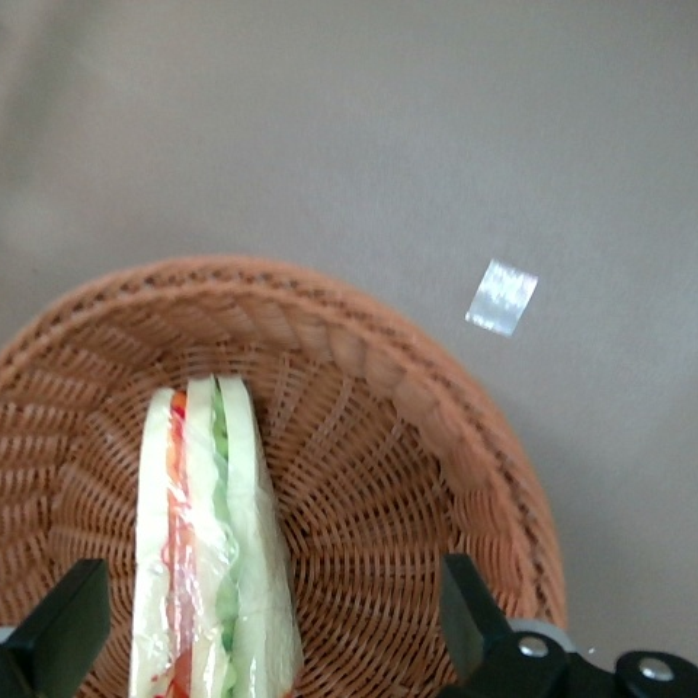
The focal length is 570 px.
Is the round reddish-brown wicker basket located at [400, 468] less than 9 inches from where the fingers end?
yep
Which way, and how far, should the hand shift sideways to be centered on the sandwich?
left 0.8 inches
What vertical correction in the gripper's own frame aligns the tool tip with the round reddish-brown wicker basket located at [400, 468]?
down 0.8 inches
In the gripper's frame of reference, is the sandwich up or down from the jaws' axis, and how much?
down 1.9 inches
